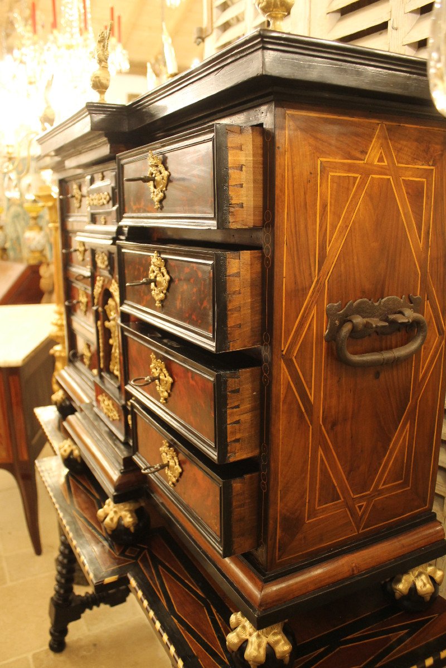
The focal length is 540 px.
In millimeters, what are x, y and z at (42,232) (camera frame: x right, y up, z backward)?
(-1636, 920, -4844)

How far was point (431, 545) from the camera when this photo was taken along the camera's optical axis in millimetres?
1010

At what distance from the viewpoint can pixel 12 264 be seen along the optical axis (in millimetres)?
4617

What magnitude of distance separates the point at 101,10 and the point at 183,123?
5020 millimetres

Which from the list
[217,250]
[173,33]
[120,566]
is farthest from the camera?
[173,33]

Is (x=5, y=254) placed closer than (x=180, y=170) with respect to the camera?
No

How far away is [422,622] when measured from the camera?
0.99m

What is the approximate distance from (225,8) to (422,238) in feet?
4.63

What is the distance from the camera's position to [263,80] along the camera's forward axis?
0.71 meters

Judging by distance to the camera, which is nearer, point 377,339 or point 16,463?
point 377,339

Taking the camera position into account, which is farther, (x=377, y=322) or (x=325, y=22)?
(x=325, y=22)

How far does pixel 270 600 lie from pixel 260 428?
0.27m

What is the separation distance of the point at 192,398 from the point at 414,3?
951mm

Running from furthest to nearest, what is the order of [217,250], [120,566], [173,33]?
[173,33] → [120,566] → [217,250]

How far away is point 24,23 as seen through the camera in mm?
3838

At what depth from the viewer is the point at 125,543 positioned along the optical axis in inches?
49.5

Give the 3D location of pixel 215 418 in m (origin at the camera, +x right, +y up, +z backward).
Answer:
(-0.01, -0.13, -0.83)

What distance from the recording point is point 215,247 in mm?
949

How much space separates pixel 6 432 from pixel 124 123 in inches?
63.7

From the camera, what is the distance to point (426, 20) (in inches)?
44.5

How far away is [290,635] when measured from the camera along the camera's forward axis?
89cm

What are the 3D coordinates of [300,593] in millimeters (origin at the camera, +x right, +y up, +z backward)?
(127, -425, -876)

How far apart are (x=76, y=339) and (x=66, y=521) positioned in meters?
0.76
